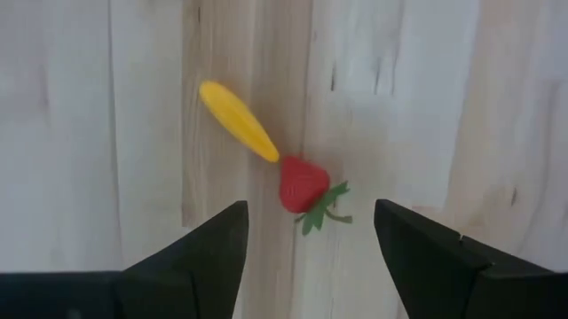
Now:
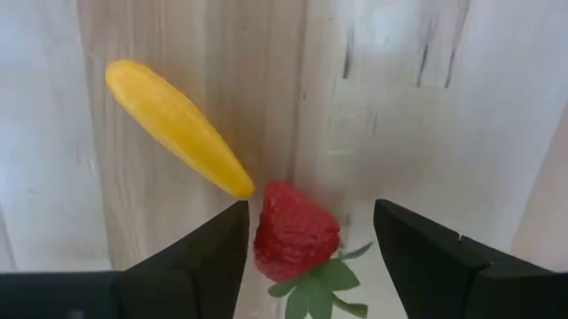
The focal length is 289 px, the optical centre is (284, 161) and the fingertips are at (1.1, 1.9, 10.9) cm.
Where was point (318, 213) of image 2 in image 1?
[317, 171]
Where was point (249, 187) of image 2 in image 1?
[277, 156]
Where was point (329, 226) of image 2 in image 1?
[324, 178]
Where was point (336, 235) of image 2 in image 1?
[328, 183]
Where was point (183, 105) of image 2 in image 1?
[242, 106]
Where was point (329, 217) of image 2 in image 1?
[324, 173]
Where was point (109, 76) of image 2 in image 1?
[202, 90]
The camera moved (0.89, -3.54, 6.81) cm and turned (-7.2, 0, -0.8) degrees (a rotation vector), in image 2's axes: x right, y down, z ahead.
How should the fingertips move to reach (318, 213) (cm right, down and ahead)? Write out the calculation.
Same point in image 1: (317, 171)
Lens distortion: small
Corrected for the turn = (317, 171) rotated by (7.2, 0, 0.8) degrees = (317, 135)
Shift in y = 135 - 213 = -78 px
Pixels from centre = 135 - 161 = -26 px
Depth = (focal length · move down - pixels from centre · move ahead) / shift = (289 · (-3.54) - (-26) · 6.81) / (-78) = (-1023.06 - (-177.06)) / (-78) = -846 / (-78) = 10.8 cm
Right of the camera = (x - centre x) · depth / focal length = (318 - 284) · 10.8 / 289 = 1.3 cm
Down from the camera = (y - centre y) · depth / focal length = (213 - 161) · 10.8 / 289 = 1.9 cm
From the fingertips = (right, down, depth) - fingertips = (1.3, 1.9, 10.8) - (1.1, 1.9, 10.9) = (0.2, 0.0, -0.1) cm
Between the fingers? yes
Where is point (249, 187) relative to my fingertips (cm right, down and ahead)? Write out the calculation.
Same point in image 1: (277, 156)
Lens distortion: small
Corrected for the turn = (277, 156) rotated by (7.2, 0, 0.8) degrees = (277, 119)
Shift in y = 119 - 187 = -68 px
Pixels from centre = 119 - 161 = -42 px
Depth = (focal length · move down - pixels from centre · move ahead) / shift = (289 · (-3.54) - (-42) · 6.81) / (-68) = (-1023.06 - (-286.02)) / (-68) = -737.04 / (-68) = 10.8 cm
Right of the camera = (x - centre x) · depth / focal length = (249 - 284) · 10.8 / 289 = -1.3 cm
Down from the camera = (y - centre y) · depth / focal length = (187 - 161) · 10.8 / 289 = 1.0 cm
From the fingertips = (right, down, depth) - fingertips = (-1.3, 1.0, 10.8) - (1.1, 1.9, 10.9) = (-2.4, -0.9, -0.1) cm
Between the fingers? maybe
